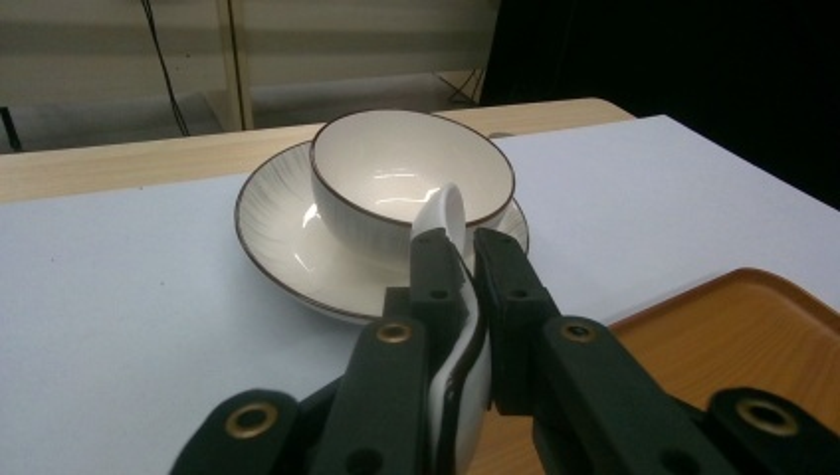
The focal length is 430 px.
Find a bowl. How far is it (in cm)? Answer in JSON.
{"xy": [389, 155], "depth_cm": 27.7}
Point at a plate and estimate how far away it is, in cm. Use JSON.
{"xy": [327, 278], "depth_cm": 25.6}
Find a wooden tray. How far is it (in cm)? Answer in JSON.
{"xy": [745, 331], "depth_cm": 28.0}
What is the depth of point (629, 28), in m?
1.113
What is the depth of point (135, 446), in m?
0.173
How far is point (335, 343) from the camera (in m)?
0.226
